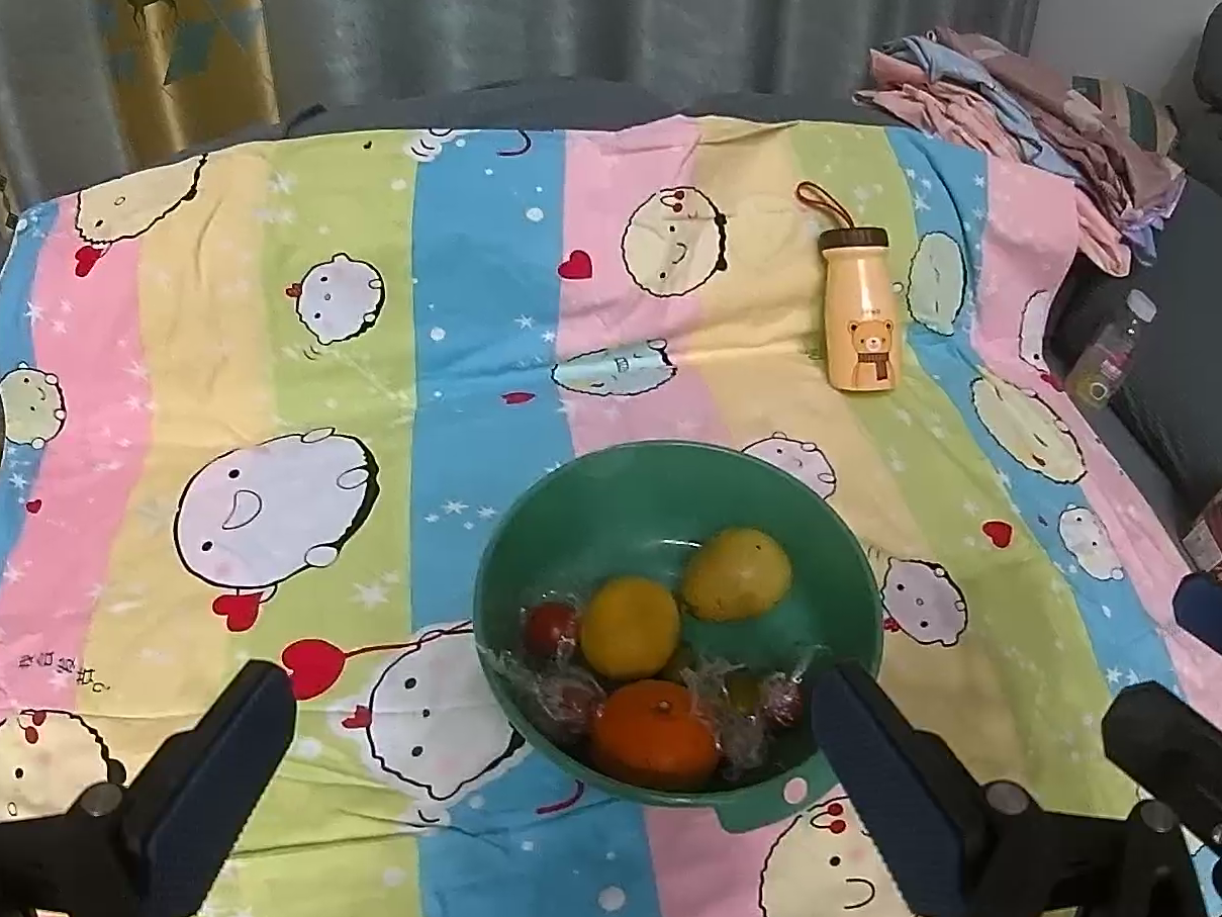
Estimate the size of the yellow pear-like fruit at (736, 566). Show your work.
Physical span ≈ 5.4 cm
Endpoints: (736, 527), (736, 621)
Span in the image = 621 - 527 = 94 px
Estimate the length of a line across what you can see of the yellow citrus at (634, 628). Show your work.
Physical span ≈ 5.5 cm
Endpoints: (578, 628), (680, 628)
Span in the image = 680 - 578 = 102 px
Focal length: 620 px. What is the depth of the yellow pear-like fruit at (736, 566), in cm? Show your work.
Depth = focal length · physical span / span in the image = 620 · 5.4 / 94 = 35.6 cm
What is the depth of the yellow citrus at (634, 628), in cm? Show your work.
Depth = focal length · physical span / span in the image = 620 · 5.5 / 102 = 33.4 cm
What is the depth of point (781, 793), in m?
0.229
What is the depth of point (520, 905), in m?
0.258
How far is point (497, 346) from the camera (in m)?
0.514
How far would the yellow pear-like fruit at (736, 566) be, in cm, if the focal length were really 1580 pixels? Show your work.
Depth = focal length · physical span / span in the image = 1580 · 5.4 / 94 = 90.8 cm
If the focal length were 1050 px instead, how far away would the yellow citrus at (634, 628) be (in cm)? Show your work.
Depth = focal length · physical span / span in the image = 1050 · 5.5 / 102 = 56.6 cm
